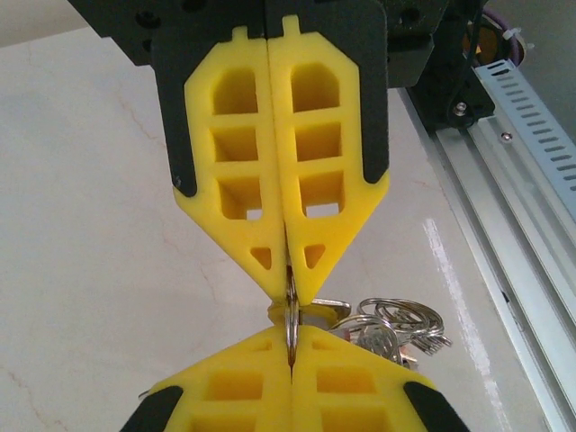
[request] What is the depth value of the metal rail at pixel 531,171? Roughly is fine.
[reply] 32 cm
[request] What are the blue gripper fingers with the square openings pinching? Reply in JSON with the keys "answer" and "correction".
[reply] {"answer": "a thin, shiny metal object that looks like a ring", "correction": "the gripper fingers are yellow, not blue"}
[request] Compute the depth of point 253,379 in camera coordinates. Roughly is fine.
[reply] 7 cm
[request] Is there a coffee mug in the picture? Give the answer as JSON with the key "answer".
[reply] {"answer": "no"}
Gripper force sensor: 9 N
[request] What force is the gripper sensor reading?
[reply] It reads 9 N.
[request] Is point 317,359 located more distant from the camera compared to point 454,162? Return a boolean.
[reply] false
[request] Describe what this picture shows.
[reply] Yellow gripper fingers with black mounts pinch a thin, shiny metal object above a pale surface, with a cluster of metal rings behind it and a metal rail along the right side.
